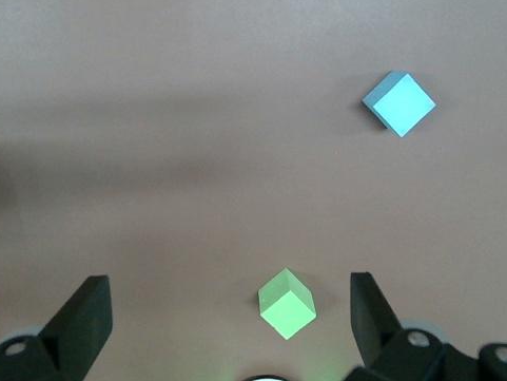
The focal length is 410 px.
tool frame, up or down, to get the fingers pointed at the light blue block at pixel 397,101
Up
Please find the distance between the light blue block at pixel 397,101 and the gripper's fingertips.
About 418 millimeters
